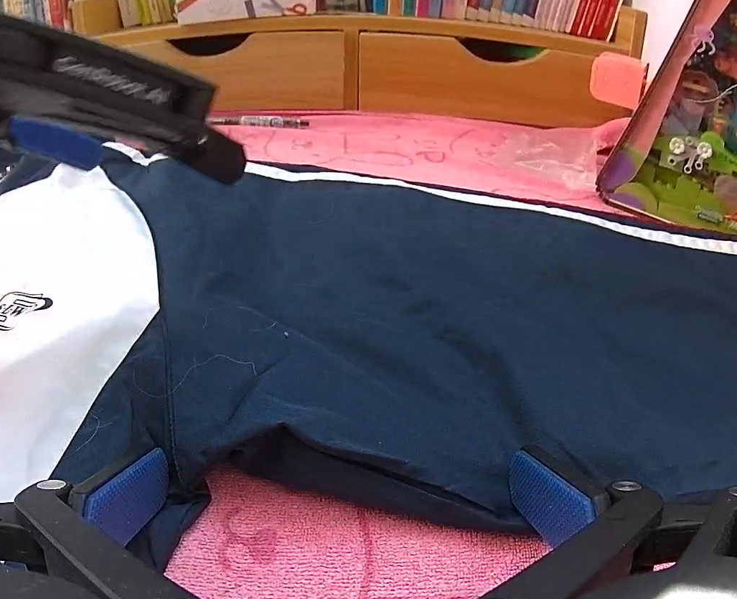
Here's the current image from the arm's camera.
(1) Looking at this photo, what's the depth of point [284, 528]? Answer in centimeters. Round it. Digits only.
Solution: 14
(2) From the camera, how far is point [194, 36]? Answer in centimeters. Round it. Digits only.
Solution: 40
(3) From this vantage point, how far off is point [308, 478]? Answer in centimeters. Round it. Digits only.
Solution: 15
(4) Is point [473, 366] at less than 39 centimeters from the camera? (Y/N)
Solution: Y
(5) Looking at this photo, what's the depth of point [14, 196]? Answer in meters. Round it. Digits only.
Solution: 0.28
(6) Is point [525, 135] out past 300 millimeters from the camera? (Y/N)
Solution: Y
